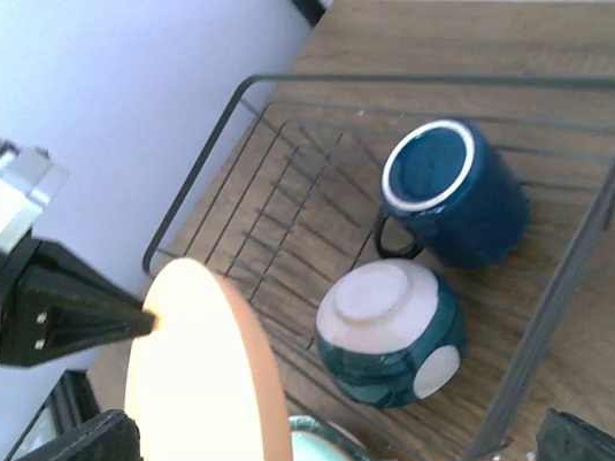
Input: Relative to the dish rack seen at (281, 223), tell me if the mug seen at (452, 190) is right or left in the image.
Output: right
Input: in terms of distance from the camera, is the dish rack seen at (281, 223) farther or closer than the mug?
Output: farther
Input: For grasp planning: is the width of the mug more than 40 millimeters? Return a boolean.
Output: true
